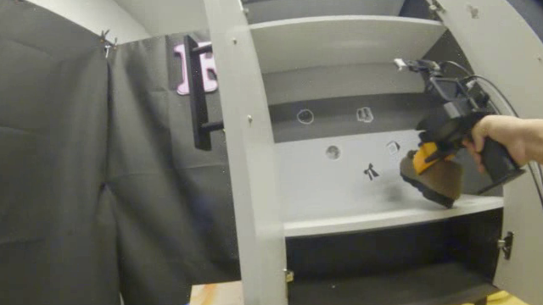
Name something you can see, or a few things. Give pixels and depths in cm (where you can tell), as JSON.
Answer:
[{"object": "open cabinet", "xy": [352, 46], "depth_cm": 65.8}, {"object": "shoe", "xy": [439, 185]}]

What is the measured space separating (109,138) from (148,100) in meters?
0.265

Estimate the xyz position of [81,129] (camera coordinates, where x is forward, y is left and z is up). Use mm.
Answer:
(927, 770, 141)

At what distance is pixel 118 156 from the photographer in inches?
40.82

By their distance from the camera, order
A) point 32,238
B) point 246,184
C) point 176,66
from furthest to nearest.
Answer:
point 176,66 → point 32,238 → point 246,184

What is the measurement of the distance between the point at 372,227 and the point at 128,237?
0.958 m

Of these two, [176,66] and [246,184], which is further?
[176,66]

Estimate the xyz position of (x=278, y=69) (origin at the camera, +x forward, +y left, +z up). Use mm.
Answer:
(785, -33, 281)

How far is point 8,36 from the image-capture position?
60.0 cm

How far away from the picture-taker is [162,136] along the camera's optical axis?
106.1cm

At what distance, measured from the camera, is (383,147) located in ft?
2.315

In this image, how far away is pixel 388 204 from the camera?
67.2 centimetres

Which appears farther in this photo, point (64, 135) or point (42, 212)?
point (64, 135)

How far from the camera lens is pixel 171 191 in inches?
39.43

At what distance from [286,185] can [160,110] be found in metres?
0.705

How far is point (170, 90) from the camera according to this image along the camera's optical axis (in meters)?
1.134

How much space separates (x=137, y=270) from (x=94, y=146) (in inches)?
25.39

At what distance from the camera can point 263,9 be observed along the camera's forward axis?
2.349ft
